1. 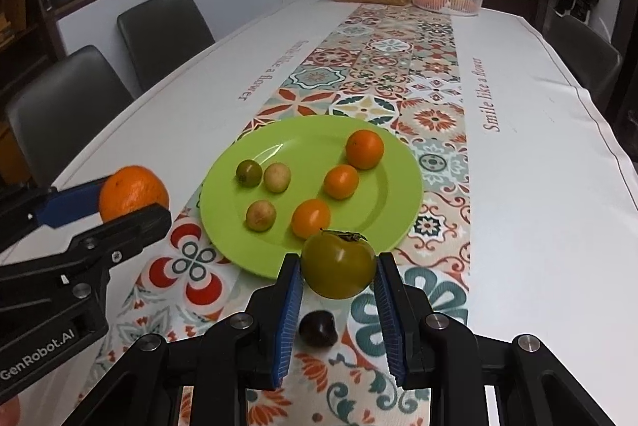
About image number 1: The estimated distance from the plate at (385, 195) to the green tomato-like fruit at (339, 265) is 19.7 cm.
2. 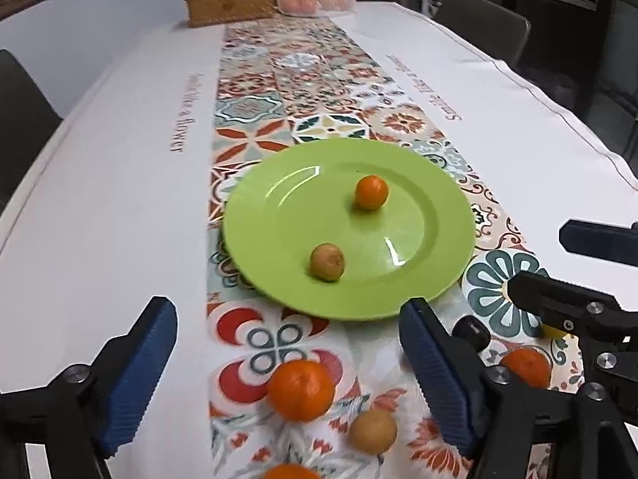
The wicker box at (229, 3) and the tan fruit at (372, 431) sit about 106.9 cm from each other.
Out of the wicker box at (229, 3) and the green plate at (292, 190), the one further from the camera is the wicker box.
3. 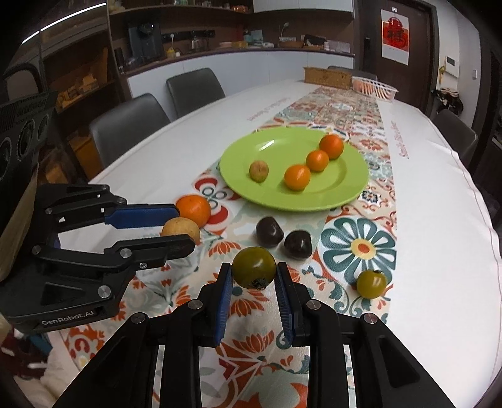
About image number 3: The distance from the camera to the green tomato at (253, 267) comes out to 10.9 cm.
